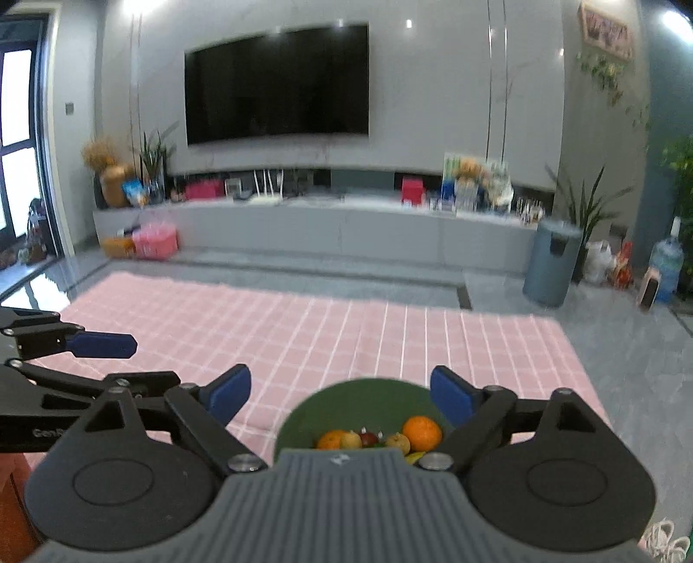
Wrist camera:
* **the television at (277, 82) range from camera:** 1.57m.
* **distant one of point (585, 268), point (211, 187):** Point (211, 187).
* **depth reading for point (491, 38):** 1.27m.
* **point (308, 311) depth (from camera):** 0.63m.
* **point (136, 236) camera depth:** 1.89m.
* **point (585, 386) distance from viewpoint:** 0.42m.
